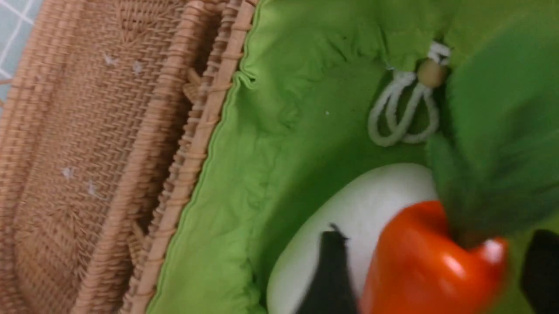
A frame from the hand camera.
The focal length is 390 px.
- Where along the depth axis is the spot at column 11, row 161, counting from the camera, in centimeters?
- 31.5 cm
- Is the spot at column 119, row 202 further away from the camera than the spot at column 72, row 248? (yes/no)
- No
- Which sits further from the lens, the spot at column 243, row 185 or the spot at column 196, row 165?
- The spot at column 243, row 185
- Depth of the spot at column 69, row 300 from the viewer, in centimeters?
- 24.9 cm
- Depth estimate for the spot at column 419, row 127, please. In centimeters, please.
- 23.7 cm
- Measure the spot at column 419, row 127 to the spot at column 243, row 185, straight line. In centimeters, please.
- 11.1 cm
